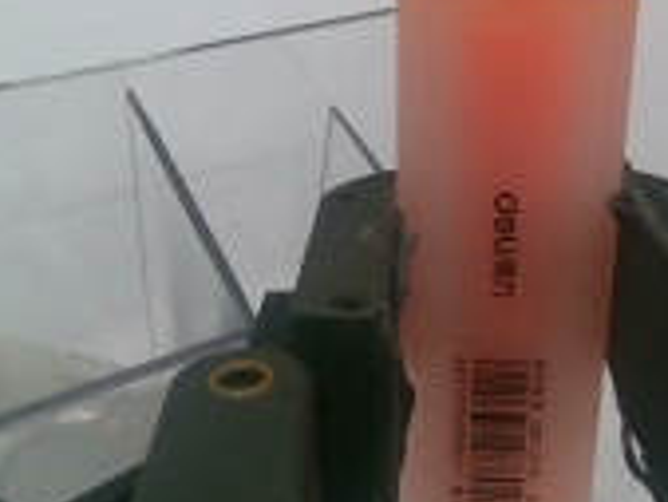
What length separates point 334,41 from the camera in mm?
167

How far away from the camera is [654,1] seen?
14.88 inches

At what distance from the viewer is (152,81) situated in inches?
6.03

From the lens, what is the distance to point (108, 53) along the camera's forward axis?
31.3 cm

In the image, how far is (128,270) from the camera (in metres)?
0.180

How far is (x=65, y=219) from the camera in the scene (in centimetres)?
16.4

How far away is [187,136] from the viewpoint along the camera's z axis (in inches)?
6.45

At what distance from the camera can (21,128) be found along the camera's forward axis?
147 mm

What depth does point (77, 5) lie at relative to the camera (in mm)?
331

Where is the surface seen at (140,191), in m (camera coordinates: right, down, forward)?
(-0.036, -0.011, 0.167)

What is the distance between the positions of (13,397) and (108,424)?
0.040 feet

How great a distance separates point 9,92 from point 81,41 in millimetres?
185

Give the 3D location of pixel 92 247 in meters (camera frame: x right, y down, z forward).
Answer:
(-0.046, -0.001, 0.171)

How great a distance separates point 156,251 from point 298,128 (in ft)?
0.124

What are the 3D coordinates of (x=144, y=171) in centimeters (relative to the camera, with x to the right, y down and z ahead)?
(-3.5, -1.5, 16.3)
